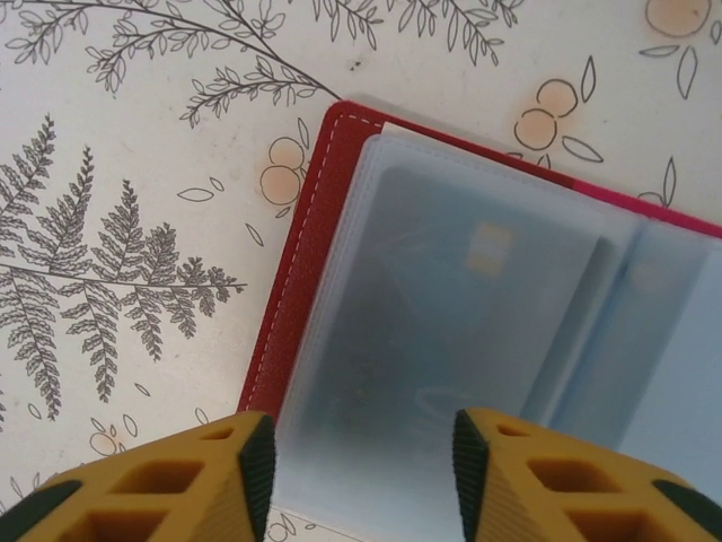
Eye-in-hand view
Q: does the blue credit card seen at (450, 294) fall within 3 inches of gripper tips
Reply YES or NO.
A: YES
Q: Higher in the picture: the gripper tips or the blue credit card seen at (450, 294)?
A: the blue credit card seen at (450, 294)
